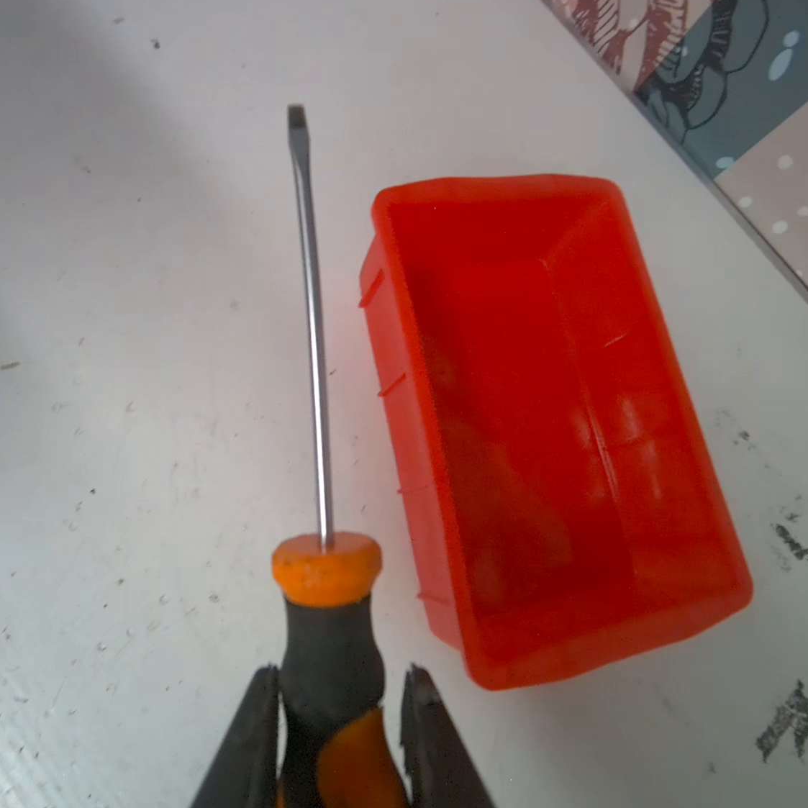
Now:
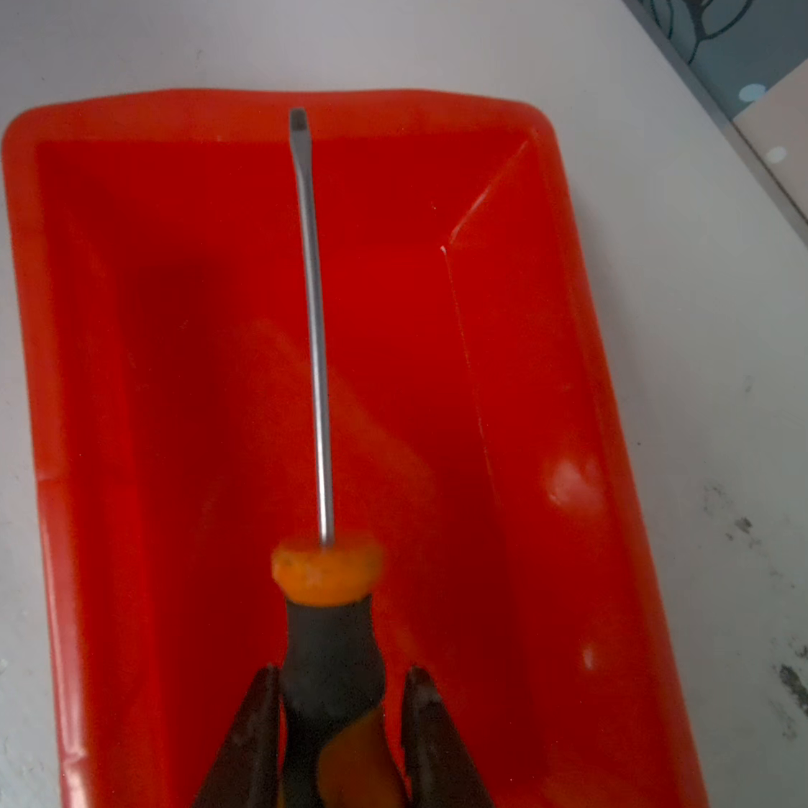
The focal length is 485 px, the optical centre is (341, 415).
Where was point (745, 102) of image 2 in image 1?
[720, 168]
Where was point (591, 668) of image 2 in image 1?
[664, 483]
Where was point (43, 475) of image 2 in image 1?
[406, 358]
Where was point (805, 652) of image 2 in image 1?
[792, 517]
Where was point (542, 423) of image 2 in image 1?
[624, 352]
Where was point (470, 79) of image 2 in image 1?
[548, 160]
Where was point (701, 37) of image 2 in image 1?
[688, 128]
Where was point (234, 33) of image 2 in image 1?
[408, 138]
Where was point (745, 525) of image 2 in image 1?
[745, 435]
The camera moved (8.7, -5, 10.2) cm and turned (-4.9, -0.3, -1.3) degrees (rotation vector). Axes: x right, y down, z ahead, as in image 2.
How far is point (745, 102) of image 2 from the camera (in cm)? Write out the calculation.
Match in image 1: (720, 168)
Lens distortion: small, but non-square pixels can throw off triangulation
Estimated depth: about 24.6 cm
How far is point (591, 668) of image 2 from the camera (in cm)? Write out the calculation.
Match in image 1: (664, 483)
Lens distortion: small, but non-square pixels can throw off triangulation
Estimated depth: about 13.1 cm
